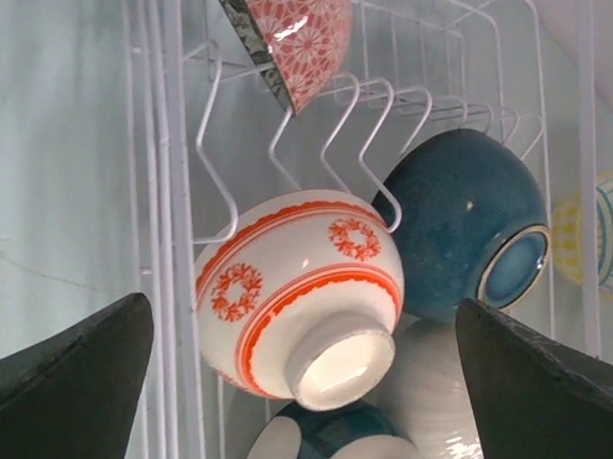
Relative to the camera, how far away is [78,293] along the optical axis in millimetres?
265

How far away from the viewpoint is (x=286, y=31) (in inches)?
7.95

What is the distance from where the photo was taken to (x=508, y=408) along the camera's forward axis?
109 mm

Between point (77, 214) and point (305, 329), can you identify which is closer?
point (305, 329)

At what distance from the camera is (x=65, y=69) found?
265mm

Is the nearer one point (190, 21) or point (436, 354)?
point (190, 21)

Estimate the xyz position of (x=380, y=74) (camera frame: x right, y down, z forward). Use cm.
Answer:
(5.5, -11.5, 40.0)

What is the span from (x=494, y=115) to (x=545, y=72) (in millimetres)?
109

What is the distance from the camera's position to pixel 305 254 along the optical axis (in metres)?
0.221

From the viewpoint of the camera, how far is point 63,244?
0.261 m

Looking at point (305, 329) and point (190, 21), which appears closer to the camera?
point (305, 329)

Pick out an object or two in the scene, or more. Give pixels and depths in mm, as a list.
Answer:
- pink lattice-patterned bowl (286, 4): 198 mm

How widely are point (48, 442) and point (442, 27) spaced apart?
44.1 centimetres

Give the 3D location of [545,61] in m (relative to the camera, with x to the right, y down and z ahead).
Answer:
(0.245, -0.172, 0.548)

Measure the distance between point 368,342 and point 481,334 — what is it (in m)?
0.102

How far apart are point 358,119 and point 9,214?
236 millimetres

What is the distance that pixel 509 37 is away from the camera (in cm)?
50.9

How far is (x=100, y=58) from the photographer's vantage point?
0.905 ft
